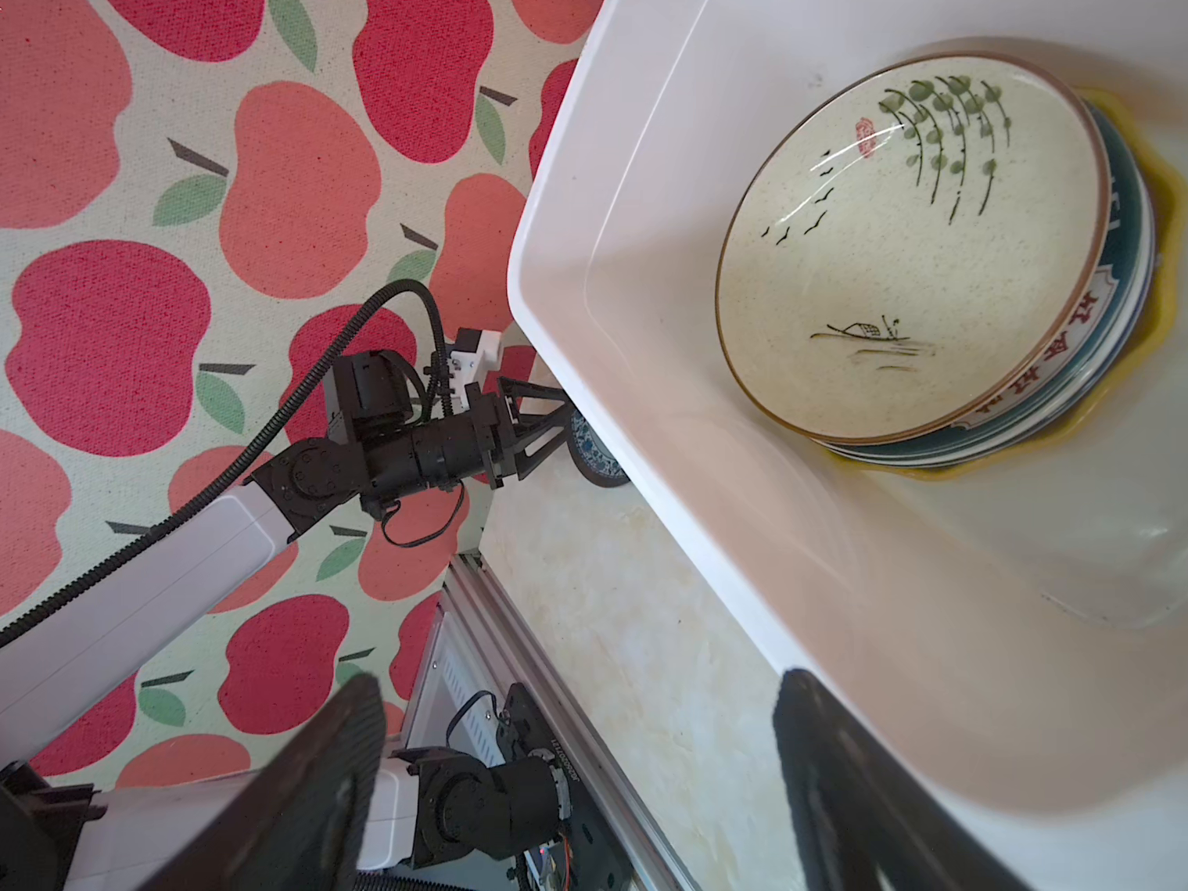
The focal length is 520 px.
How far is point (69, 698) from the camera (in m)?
0.29
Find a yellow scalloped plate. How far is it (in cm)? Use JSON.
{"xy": [1166, 181], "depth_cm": 21.0}
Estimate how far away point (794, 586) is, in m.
0.17
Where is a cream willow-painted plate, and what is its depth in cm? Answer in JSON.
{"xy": [916, 234], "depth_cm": 26.6}
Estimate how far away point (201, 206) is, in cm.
47.5
